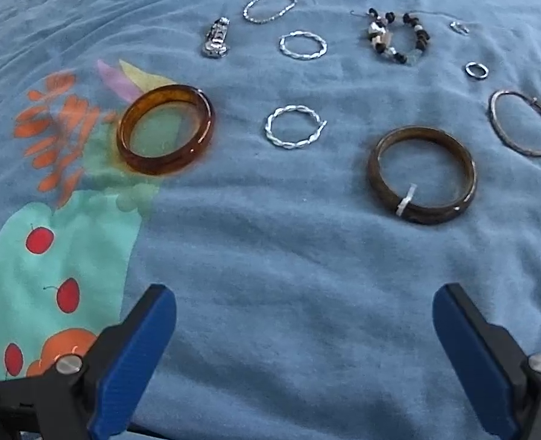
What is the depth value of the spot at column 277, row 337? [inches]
The spot at column 277, row 337 sits about 7.1 in away.
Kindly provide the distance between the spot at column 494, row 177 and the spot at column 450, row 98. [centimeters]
Around 7.7 cm, point to point.
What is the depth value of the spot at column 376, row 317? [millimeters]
Around 183 mm.
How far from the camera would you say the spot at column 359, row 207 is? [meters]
Roughly 0.216 m from the viewpoint.
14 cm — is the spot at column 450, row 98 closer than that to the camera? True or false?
False.
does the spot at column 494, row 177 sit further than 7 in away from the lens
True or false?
True.
